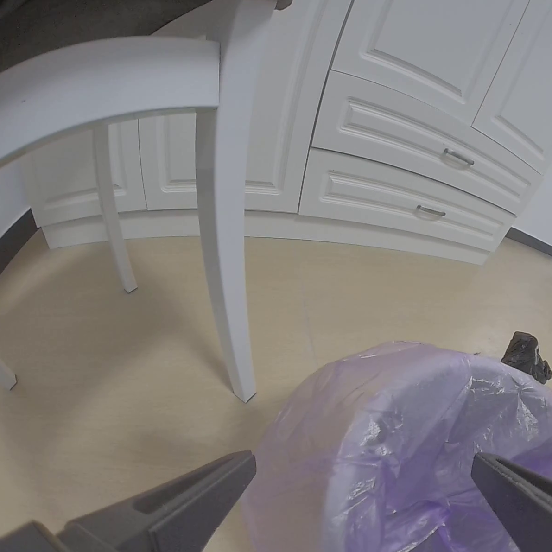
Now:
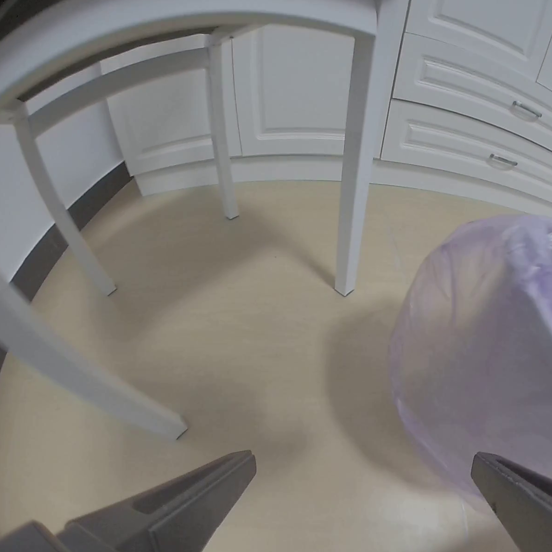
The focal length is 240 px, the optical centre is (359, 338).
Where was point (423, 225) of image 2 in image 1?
[341, 293]
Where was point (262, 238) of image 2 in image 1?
[158, 322]
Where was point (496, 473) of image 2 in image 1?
on the gripper
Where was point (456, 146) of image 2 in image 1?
[381, 198]
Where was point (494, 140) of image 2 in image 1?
[422, 190]
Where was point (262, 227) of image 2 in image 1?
[159, 305]
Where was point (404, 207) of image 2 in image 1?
[322, 269]
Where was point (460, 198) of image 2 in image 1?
[385, 251]
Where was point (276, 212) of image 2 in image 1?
[177, 282]
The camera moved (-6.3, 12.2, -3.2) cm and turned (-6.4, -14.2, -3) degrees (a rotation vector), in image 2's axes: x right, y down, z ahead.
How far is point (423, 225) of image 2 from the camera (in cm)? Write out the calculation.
Same point in image 1: (341, 293)
Lens distortion: too large to triangulate
Depth by eye ≈ 57.8 cm
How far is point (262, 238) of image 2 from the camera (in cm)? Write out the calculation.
Same point in image 1: (158, 322)
Lens distortion: too large to triangulate
Depth by eye ≈ 47.3 cm
